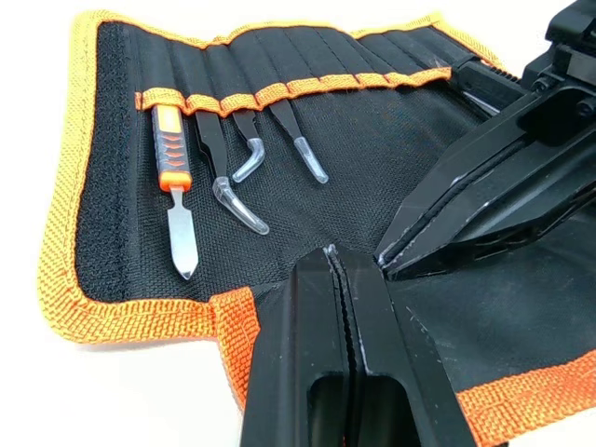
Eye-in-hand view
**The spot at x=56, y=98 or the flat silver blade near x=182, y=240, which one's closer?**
flat silver blade near x=182, y=240

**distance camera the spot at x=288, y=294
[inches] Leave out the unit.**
2.9

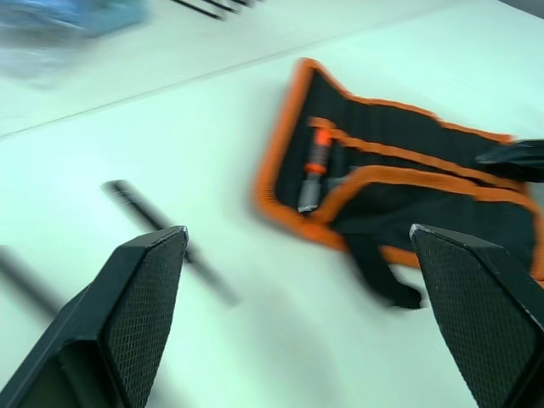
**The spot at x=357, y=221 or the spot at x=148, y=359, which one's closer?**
spot at x=148, y=359

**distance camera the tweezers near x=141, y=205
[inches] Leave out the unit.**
7.5

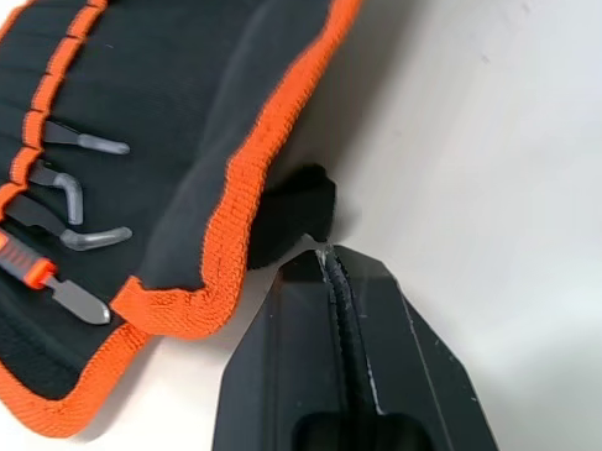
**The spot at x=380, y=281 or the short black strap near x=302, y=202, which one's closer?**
spot at x=380, y=281

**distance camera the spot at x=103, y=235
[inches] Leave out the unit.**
5.7

